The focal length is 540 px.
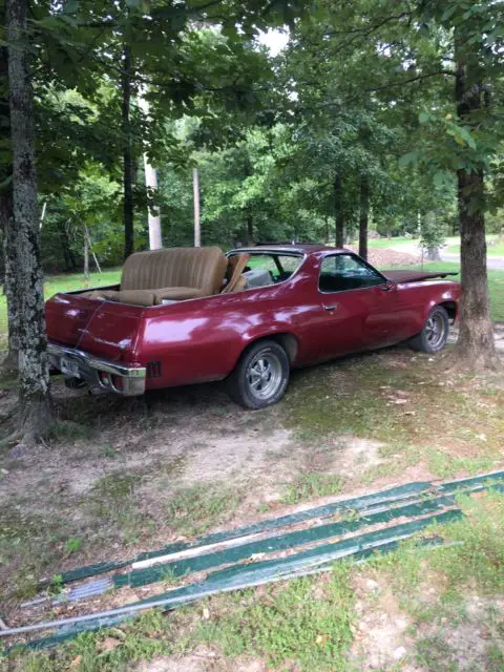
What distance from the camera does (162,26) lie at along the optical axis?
4117mm

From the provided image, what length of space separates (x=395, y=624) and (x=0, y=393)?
5.11 m

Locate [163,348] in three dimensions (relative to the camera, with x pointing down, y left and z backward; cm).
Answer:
(10, 72, -437)

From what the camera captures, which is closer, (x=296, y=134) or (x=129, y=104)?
(x=129, y=104)

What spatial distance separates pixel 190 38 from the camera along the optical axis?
6879 mm

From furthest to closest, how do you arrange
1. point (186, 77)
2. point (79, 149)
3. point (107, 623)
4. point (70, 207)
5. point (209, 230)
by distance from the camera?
1. point (209, 230)
2. point (70, 207)
3. point (79, 149)
4. point (186, 77)
5. point (107, 623)

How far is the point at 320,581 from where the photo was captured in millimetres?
2688

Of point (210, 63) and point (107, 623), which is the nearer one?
point (107, 623)

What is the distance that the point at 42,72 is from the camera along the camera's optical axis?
575 cm

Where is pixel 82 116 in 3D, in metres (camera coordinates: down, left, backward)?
(-2.80, 2.16, -6.89)

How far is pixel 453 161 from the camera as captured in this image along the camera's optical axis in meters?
4.00

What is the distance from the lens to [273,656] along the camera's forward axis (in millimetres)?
2238

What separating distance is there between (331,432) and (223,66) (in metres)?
3.85

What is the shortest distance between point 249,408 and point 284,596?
2.72m

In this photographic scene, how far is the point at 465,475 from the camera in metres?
3.78

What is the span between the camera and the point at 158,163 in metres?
8.12

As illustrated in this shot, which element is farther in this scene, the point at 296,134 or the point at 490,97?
the point at 296,134

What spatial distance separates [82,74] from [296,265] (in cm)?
282

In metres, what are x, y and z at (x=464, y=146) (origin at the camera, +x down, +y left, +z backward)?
(-1.42, -1.60, -4.07)

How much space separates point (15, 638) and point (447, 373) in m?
4.99

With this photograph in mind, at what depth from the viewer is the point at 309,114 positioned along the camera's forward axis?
5.59 m

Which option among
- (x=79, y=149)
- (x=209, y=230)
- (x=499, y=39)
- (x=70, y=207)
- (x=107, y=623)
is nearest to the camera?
(x=107, y=623)

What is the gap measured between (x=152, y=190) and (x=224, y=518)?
20.7 feet
